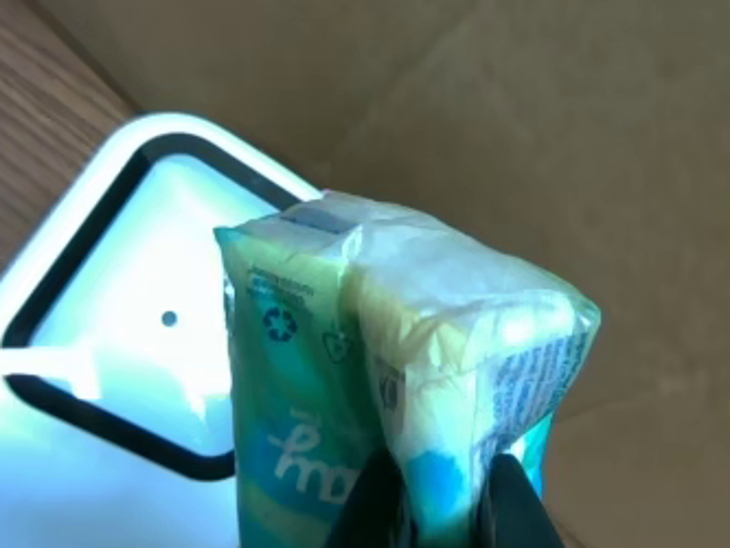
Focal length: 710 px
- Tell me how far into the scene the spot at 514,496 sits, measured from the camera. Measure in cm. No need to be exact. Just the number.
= 8
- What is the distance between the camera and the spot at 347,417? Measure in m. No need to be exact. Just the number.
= 0.10
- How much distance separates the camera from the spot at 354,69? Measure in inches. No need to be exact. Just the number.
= 10
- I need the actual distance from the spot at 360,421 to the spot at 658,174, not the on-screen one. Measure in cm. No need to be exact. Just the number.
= 14
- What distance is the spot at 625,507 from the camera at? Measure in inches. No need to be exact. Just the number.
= 12
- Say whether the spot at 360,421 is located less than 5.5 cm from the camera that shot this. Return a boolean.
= false
